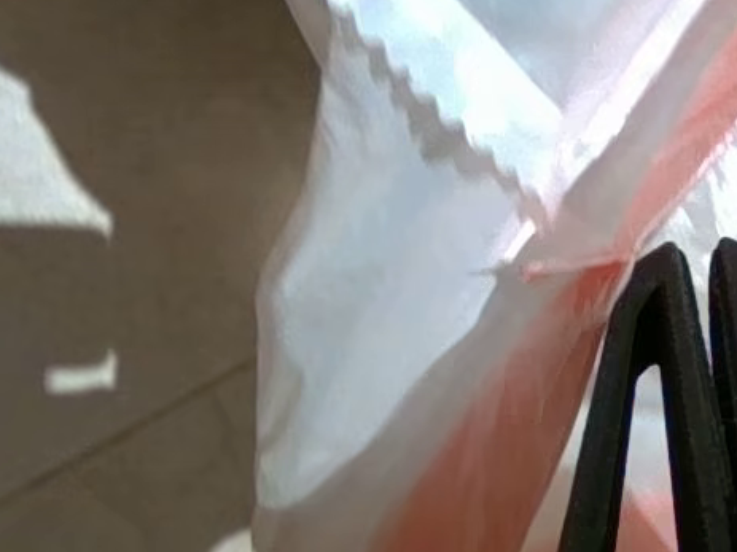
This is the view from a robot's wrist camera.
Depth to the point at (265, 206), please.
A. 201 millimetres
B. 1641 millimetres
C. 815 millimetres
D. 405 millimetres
D.
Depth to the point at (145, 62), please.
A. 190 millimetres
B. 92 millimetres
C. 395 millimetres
C.
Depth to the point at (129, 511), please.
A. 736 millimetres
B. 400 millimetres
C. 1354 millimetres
B.
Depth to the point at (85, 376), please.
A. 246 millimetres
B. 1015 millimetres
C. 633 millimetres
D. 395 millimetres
D.
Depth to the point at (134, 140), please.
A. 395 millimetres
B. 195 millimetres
A.
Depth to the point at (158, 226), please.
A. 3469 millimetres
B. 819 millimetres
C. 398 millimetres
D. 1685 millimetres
C.
